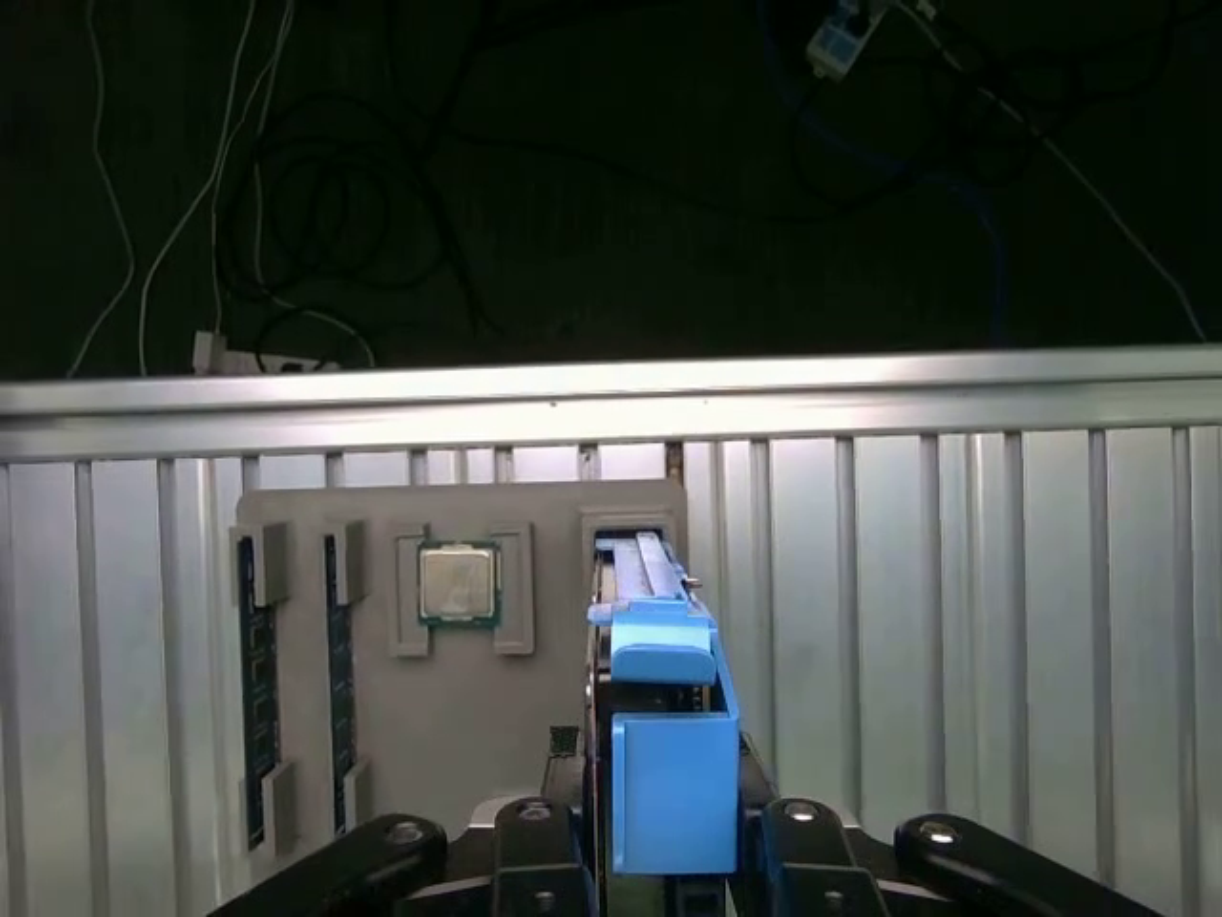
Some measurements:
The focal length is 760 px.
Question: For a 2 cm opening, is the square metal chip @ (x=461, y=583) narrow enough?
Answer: No.

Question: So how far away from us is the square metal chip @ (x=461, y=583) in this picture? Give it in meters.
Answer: About 0.334 m.

